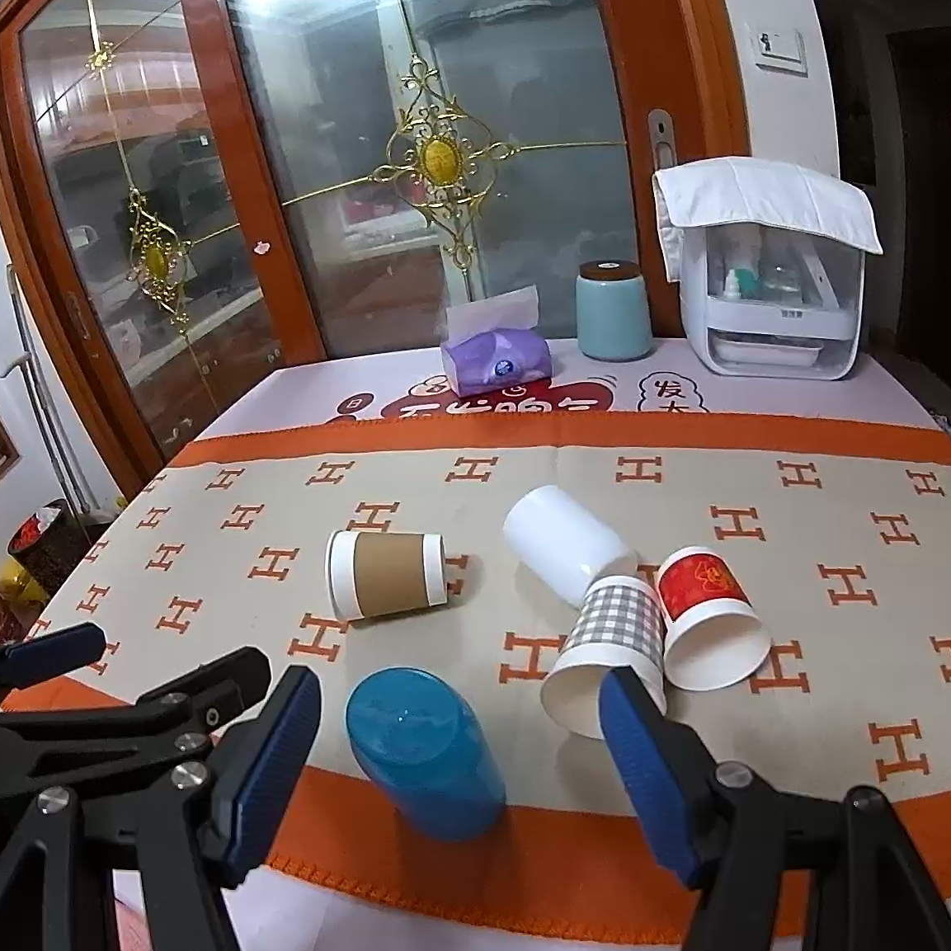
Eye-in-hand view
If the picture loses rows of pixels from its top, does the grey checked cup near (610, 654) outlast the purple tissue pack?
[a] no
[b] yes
b
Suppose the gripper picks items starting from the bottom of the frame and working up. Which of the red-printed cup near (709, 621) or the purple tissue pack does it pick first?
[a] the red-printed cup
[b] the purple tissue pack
a
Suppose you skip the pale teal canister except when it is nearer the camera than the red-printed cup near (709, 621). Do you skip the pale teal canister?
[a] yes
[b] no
a
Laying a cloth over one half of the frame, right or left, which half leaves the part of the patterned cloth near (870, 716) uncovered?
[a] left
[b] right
a
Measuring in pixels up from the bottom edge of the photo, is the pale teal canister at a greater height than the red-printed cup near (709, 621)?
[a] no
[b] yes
b
